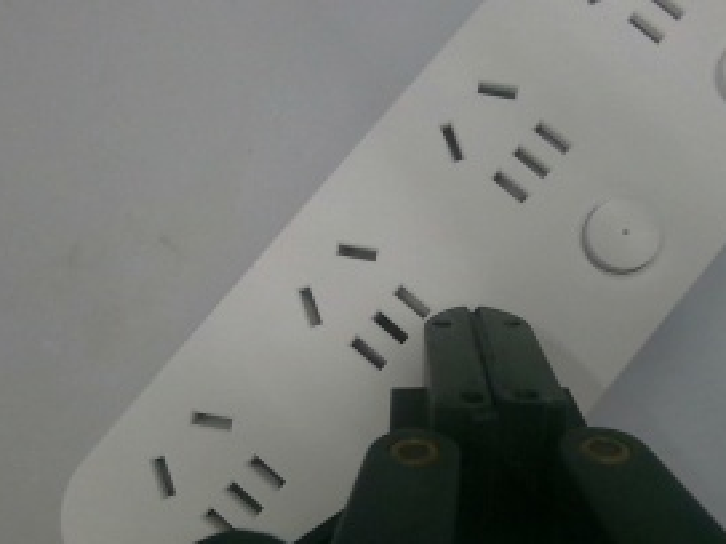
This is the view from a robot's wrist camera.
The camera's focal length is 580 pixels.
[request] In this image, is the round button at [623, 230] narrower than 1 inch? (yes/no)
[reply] Yes
